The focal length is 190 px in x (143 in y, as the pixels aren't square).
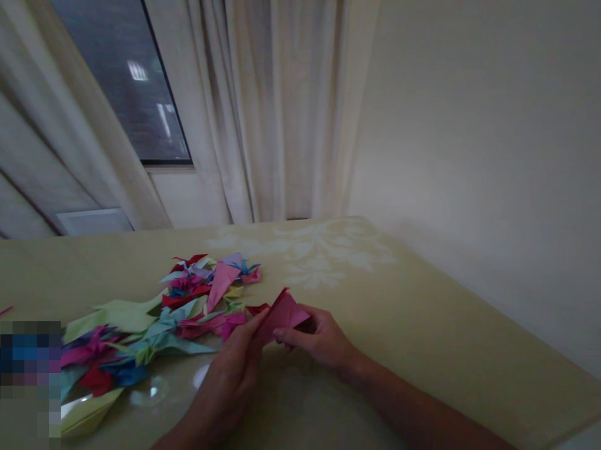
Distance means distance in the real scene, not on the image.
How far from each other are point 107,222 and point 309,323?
4.733ft

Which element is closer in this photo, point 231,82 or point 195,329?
point 195,329

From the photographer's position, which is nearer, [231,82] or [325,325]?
[325,325]

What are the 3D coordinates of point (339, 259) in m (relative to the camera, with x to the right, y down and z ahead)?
(0.119, 0.137, 0.584)

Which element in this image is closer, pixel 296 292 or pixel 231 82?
pixel 296 292

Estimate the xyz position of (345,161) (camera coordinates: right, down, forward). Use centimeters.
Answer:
(33.9, -62.8, 141.5)

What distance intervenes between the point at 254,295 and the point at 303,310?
189 mm

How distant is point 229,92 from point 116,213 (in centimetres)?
105.5

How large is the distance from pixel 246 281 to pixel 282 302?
20.2 cm

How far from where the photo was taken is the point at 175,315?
0.365 m

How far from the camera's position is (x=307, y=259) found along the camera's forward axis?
59.0cm

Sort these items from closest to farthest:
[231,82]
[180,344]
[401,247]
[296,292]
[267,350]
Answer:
[267,350] < [180,344] < [296,292] < [401,247] < [231,82]

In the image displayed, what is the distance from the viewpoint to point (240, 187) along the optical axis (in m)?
1.214

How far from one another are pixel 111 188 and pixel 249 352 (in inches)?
50.79

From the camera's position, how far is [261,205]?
1.380m

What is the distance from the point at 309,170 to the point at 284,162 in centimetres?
18.6

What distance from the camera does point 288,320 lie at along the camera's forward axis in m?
0.302

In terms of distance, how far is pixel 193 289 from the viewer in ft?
1.492

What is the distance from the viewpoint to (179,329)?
0.358m

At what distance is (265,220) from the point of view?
145.1 cm

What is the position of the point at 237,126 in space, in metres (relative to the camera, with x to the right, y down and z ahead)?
(-0.329, -0.681, 1.007)

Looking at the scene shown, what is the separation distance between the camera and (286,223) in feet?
2.577

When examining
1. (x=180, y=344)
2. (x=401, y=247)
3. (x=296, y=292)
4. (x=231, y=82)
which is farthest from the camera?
(x=231, y=82)
